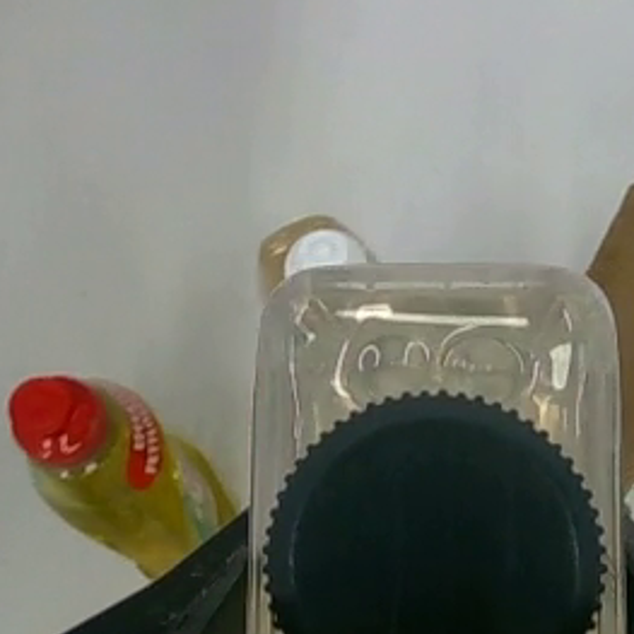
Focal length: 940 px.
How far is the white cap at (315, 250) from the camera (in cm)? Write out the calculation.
Actual span: about 2.7 cm
Opposite edges: (285, 256), (358, 243)
Span in pixels = sqrt((358 - 285)^2 + (256 - 243)^2) = 74 px
Depth = focal length * actual span / span in pixels = 940 * 2.7 / 74 = 34.3 cm
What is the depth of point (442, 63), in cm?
58.2
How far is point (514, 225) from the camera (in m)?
0.550
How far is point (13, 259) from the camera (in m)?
0.540
